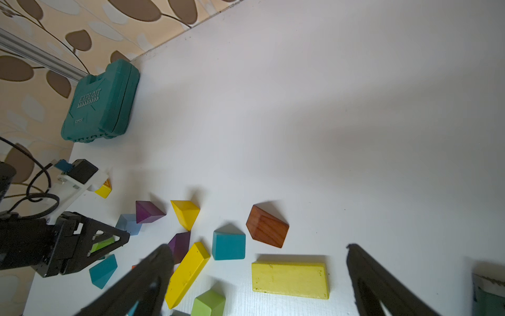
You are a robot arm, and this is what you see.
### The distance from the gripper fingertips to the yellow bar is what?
14.1 centimeters

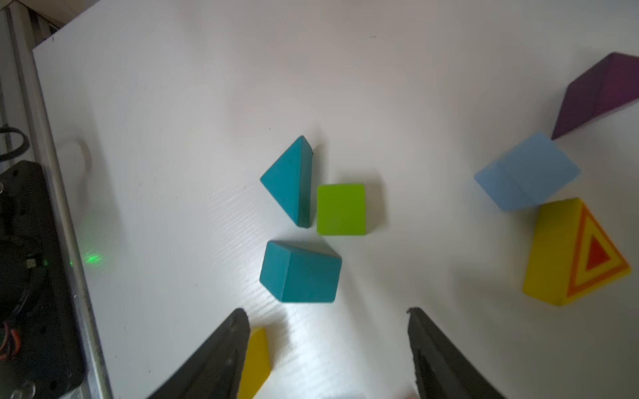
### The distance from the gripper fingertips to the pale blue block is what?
13.3 centimeters

